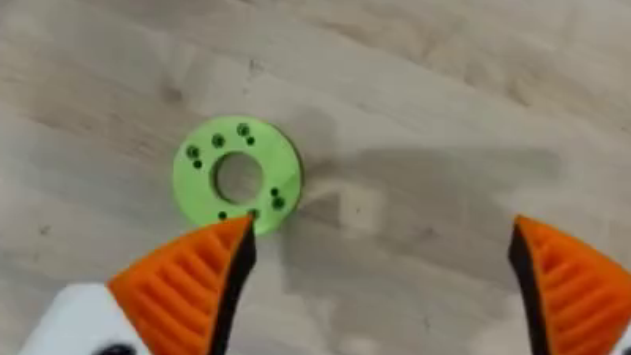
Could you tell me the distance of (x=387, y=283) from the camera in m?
0.440

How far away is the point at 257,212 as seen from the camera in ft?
1.413

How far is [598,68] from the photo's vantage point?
433 millimetres

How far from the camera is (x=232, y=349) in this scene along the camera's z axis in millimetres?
443

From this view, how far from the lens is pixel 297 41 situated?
0.436m

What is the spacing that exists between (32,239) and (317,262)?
0.211 m

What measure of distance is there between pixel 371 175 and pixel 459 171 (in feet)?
0.224

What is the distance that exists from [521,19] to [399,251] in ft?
0.657

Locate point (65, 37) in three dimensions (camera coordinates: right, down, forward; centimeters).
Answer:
(-18.0, -10.2, 43.9)

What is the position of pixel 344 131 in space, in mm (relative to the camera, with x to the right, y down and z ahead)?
(23, -34, 437)

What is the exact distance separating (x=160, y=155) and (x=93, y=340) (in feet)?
1.070

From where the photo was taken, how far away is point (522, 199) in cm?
43.6

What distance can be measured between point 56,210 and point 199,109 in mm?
129

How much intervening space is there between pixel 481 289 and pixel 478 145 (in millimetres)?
112

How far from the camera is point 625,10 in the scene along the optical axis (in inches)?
16.98

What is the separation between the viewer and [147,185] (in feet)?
1.445

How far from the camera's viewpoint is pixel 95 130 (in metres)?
0.440

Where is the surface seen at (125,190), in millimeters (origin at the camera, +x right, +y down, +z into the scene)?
(-140, 10, 441)
